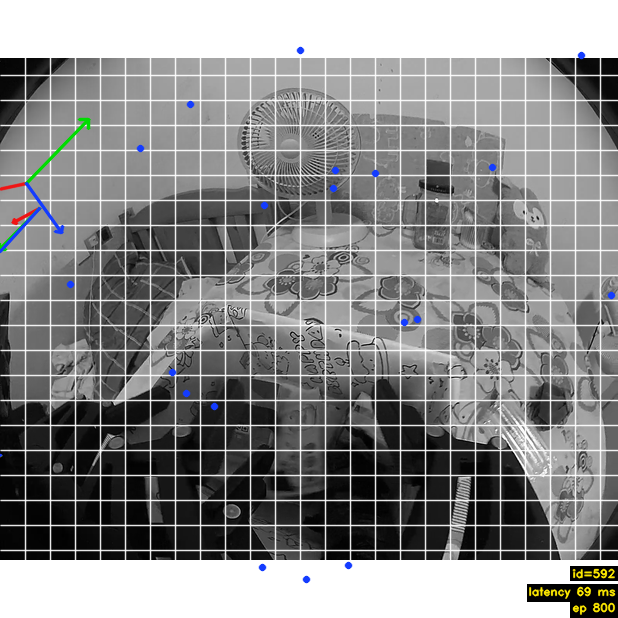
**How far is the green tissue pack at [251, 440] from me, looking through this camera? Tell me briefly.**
15.7 centimeters.

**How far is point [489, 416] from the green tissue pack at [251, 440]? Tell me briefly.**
About 23.2 centimeters apart.

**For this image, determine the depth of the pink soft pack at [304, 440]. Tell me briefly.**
16.7 centimeters, roughly.

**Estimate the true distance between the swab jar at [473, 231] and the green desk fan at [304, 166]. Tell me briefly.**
Around 38.1 centimeters, point to point.

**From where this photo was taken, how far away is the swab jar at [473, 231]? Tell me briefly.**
The camera is 40.2 centimeters from the swab jar at [473, 231].

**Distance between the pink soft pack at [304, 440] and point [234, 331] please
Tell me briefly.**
Around 11.1 centimeters.

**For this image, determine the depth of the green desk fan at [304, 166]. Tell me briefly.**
32.9 centimeters, roughly.

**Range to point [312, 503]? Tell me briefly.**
I'd estimate 13.7 centimeters.

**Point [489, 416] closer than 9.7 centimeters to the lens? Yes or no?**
no

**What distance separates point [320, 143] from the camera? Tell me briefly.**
About 29.4 centimeters.

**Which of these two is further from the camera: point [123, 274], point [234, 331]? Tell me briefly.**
That would be point [123, 274].

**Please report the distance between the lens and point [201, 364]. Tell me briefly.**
It's 18.2 centimeters away.

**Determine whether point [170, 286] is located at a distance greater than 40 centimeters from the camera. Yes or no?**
yes

